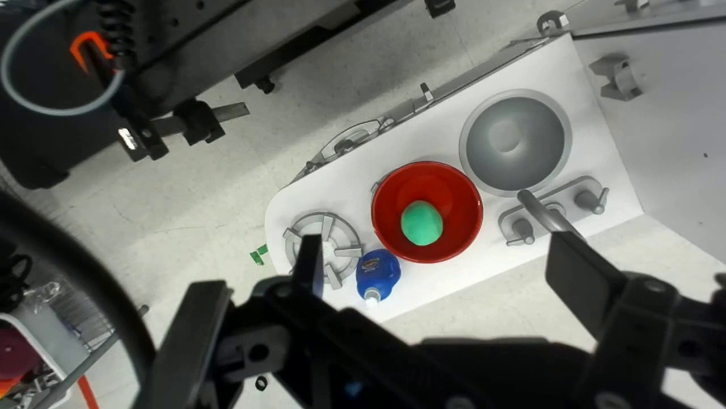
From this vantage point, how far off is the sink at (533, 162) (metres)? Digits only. 0.663
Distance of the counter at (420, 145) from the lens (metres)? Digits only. 0.685
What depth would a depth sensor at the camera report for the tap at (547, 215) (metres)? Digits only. 0.569
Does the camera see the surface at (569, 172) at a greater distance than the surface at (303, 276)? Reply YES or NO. YES
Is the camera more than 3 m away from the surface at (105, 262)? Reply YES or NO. NO
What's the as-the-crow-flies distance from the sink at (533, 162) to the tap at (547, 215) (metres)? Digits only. 0.126
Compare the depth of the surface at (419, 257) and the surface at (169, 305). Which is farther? surface at (169, 305)
